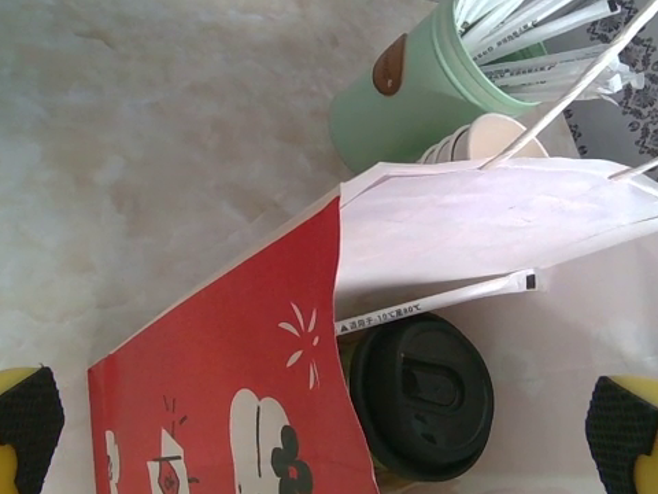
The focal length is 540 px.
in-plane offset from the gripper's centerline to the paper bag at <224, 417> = 0.031 metres left, 0.060 metres down.
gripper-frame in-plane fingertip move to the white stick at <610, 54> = 0.066 metres right, 0.048 metres up.
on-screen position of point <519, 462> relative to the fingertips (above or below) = Below.
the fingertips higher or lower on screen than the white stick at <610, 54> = Lower.
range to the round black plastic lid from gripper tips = 0.200 metres.
